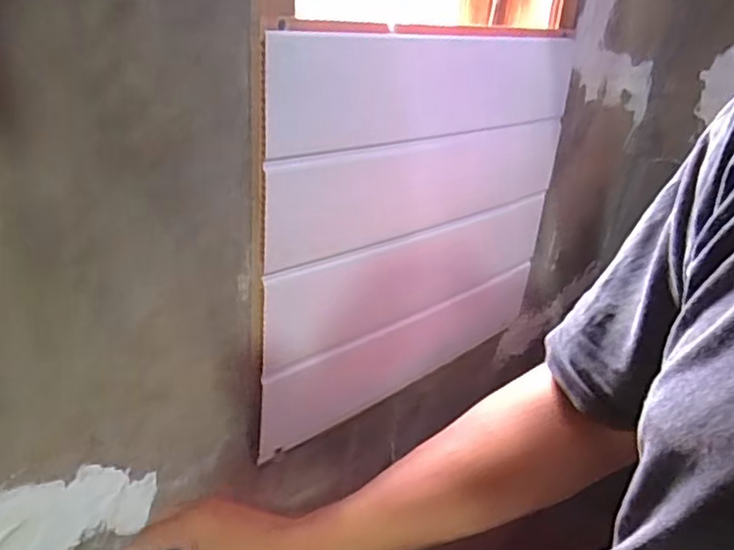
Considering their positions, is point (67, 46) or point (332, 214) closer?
point (67, 46)

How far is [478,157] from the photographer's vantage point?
704 mm

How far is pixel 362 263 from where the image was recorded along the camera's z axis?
617 mm

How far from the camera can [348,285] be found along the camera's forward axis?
24.23 inches

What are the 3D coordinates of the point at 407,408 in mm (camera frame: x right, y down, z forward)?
(52, 171, 804)

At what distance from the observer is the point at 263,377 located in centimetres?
58.5

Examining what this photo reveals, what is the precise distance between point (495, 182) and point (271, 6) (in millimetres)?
378

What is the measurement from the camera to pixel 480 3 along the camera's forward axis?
2.573ft

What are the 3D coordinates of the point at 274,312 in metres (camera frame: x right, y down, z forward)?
(-0.082, 0.033, 0.562)

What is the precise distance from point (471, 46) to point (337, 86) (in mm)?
189

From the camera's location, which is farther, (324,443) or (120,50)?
(324,443)

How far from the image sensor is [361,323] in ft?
2.14

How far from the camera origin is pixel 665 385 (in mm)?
287

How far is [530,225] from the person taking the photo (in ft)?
2.79

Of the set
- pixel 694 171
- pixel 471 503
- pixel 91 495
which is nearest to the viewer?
pixel 694 171

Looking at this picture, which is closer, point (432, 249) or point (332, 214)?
point (332, 214)

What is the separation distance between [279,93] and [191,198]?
0.10m

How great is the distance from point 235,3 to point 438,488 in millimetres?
366

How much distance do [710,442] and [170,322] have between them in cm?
37.9

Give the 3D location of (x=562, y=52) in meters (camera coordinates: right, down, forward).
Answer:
(0.235, -0.269, 0.760)

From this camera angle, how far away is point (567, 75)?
0.79 meters

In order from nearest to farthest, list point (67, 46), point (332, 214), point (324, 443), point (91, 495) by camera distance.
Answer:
point (67, 46) < point (91, 495) < point (332, 214) < point (324, 443)

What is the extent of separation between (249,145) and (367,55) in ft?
0.41
